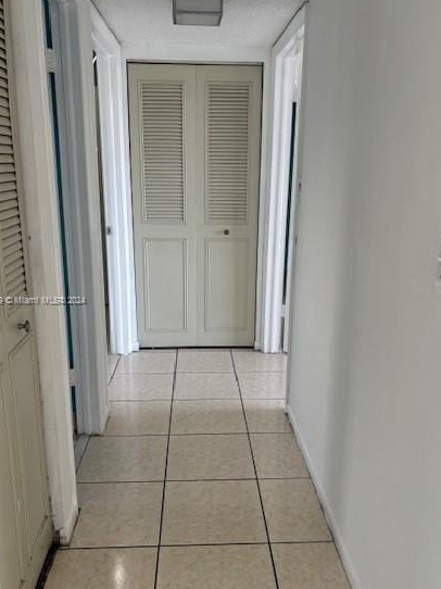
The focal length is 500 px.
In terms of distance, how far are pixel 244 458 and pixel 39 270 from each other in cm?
147

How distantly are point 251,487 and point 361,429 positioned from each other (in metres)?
0.84

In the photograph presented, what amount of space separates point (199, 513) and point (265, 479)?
1.30 feet

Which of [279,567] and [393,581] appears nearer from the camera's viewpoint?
[393,581]

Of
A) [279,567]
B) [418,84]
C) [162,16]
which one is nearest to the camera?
[418,84]

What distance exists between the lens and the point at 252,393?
331 cm

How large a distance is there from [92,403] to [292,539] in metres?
1.30

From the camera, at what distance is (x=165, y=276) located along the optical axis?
13.0ft

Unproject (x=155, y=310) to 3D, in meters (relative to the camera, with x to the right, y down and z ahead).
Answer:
(-0.53, 0.13, 4.03)

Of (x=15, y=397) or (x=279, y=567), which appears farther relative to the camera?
(x=279, y=567)

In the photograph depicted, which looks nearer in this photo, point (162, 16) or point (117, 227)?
point (162, 16)

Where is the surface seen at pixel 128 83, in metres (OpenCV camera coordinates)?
(-0.66, -1.51, 3.58)

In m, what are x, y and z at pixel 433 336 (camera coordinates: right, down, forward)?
(0.51, 0.10, 1.19)

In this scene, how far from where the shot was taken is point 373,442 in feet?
5.22

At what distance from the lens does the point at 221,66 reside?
3583 millimetres

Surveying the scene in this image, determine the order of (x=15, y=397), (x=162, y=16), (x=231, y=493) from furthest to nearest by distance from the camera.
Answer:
(x=162, y=16) → (x=231, y=493) → (x=15, y=397)

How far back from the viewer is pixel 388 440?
1.47 m

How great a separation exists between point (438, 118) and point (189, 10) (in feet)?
5.73

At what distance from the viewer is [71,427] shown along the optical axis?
6.66ft

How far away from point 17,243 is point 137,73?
2.42 meters

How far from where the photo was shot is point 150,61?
3539 mm

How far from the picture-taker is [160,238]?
3.88 m

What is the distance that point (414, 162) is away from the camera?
1.30 metres
